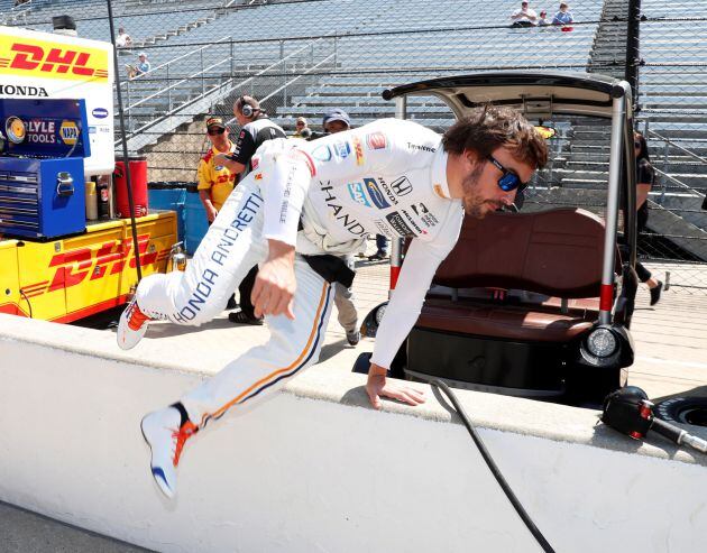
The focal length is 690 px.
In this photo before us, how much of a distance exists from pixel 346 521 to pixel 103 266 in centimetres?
398

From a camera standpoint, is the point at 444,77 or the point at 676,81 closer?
the point at 444,77

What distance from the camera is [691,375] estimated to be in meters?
4.82

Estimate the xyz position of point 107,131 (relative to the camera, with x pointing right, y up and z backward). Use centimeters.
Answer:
(-226, 133, -629)

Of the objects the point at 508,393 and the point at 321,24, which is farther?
the point at 321,24

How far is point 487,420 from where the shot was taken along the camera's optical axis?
2191mm

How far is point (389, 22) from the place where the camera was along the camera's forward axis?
15742 millimetres

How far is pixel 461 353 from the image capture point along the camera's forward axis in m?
3.40

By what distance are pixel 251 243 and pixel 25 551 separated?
5.26ft

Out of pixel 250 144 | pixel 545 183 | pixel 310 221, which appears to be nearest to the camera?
pixel 310 221

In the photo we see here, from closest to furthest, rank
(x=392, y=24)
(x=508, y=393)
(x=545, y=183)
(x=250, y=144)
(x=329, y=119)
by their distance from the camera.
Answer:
(x=508, y=393) → (x=250, y=144) → (x=329, y=119) → (x=545, y=183) → (x=392, y=24)

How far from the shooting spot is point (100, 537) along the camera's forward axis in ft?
9.52

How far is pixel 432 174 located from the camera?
2275mm

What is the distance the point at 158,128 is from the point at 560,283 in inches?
458

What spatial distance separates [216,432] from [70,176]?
3.30 metres

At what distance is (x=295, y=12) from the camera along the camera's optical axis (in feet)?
54.1

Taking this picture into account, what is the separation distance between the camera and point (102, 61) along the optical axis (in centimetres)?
632

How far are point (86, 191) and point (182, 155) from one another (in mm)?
7359

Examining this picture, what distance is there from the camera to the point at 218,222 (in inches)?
99.0

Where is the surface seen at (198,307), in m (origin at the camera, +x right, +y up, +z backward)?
(-0.53, -0.11, -2.34)

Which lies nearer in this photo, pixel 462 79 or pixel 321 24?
pixel 462 79

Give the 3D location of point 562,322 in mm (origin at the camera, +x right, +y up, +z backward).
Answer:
(1017, -224, -3332)

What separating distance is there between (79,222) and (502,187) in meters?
4.11
